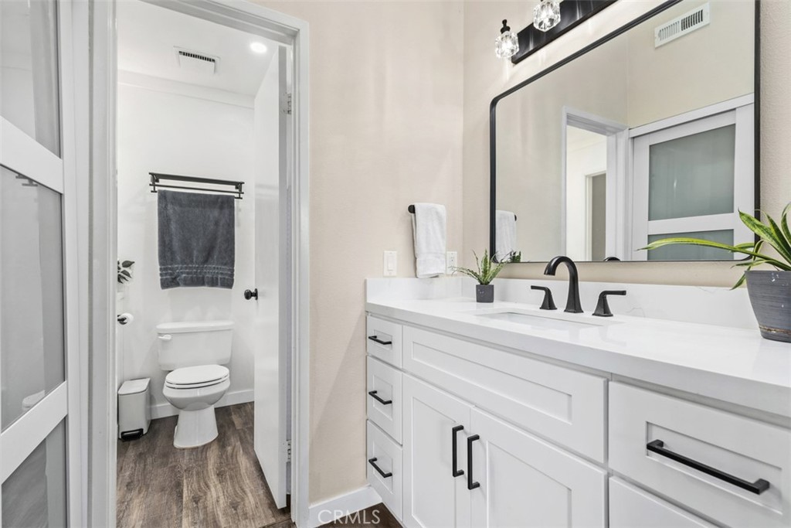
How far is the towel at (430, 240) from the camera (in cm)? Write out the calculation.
Edge pixels: (426, 202), (434, 277)
Actual span ~ 35.5 cm
Span in the image = sqrt((434 - 426)**2 + (277 - 202)**2) = 75 px
Focal length ~ 350 px
Depth = focal length * actual span / span in the image = 350 * 35.5 / 75 = 165.7 cm
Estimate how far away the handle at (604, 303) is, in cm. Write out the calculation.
Edge pixels: (592, 314), (625, 290)
Actual span ~ 13.2 cm
Span in the image = sqrt((625 - 592)**2 + (314 - 290)**2) = 41 px
Depth = focal length * actual span / span in the image = 350 * 13.2 / 41 = 112.7 cm
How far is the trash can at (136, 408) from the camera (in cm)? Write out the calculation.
Edge pixels: (134, 379), (134, 438)
Actual span ~ 39.2 cm
Span in the image = 438 - 379 = 59 px
Depth = focal length * actual span / span in the image = 350 * 39.2 / 59 = 232.5 cm
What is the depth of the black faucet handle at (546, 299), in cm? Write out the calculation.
Edge pixels: (531, 285), (556, 309)
Actual span ~ 13.1 cm
Span in the image = sqrt((556 - 531)**2 + (309 - 285)**2) = 35 px
Depth = focal length * actual span / span in the image = 350 * 13.1 / 35 = 131.0 cm
